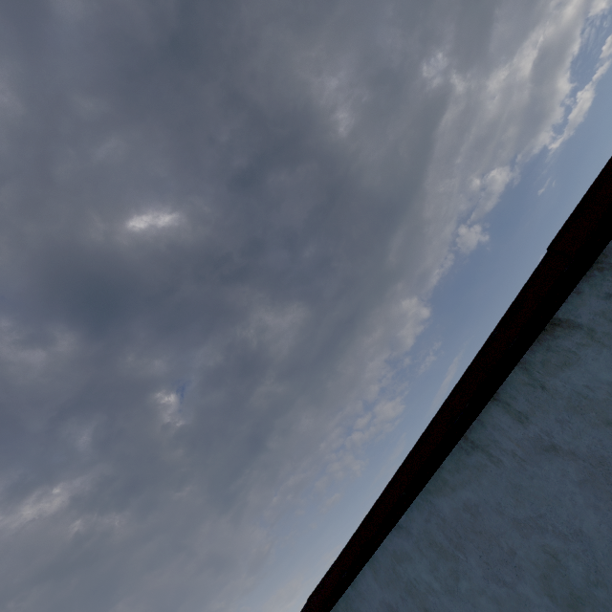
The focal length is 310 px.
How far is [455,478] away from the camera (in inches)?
110

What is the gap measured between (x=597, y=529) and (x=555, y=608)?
0.74 m

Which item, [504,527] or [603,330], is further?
[504,527]

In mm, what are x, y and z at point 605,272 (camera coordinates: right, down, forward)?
(2042, -231, 2084)

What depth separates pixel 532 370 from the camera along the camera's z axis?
238 centimetres

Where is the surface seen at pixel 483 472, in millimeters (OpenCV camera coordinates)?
(1517, 1427, 2617)

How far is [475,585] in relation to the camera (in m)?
2.65

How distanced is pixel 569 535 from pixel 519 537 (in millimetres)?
353

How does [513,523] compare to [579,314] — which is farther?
[513,523]

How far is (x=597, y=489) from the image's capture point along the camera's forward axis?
82.7 inches

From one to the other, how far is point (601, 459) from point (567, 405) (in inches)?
14.5

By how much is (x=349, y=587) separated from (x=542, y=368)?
3.42m

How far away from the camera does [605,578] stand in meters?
2.06

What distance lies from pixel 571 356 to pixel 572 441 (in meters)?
0.61

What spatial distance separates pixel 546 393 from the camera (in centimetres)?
231

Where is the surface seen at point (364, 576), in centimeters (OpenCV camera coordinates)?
(67, 308, 349)

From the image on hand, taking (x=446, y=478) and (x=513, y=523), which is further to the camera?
(x=446, y=478)

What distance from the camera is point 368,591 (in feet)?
11.3

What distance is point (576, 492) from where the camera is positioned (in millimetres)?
2180

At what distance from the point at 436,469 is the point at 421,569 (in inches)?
42.6

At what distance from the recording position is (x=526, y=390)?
2402 millimetres
